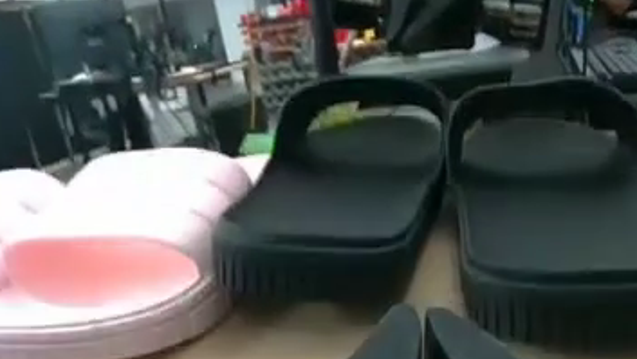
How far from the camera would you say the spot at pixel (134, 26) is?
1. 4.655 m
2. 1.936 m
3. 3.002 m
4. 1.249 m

1

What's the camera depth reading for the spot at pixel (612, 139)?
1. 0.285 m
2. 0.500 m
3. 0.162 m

1

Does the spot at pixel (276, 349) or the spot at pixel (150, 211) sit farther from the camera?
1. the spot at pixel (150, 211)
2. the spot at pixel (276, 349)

1

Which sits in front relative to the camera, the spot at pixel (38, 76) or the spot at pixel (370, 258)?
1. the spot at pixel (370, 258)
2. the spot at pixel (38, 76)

1

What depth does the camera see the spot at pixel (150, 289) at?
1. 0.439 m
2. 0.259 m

2

